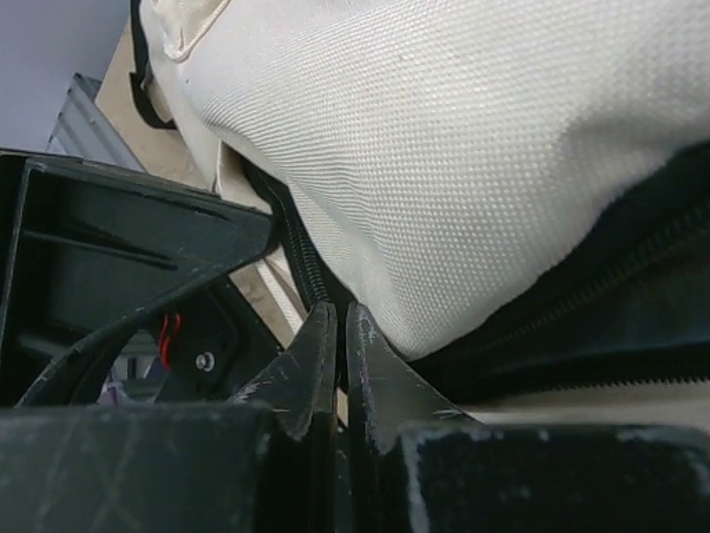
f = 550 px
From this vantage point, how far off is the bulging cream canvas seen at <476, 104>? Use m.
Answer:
0.111m
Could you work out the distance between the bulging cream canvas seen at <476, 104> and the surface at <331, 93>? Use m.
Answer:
0.040m
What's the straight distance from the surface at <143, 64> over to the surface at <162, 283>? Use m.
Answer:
0.368m
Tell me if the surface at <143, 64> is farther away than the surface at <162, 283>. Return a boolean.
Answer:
true
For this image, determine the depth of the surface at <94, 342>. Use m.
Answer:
0.186m
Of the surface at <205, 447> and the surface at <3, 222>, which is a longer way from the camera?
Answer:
the surface at <3, 222>
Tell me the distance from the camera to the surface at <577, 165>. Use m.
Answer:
0.104m
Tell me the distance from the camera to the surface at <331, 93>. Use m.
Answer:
0.135m
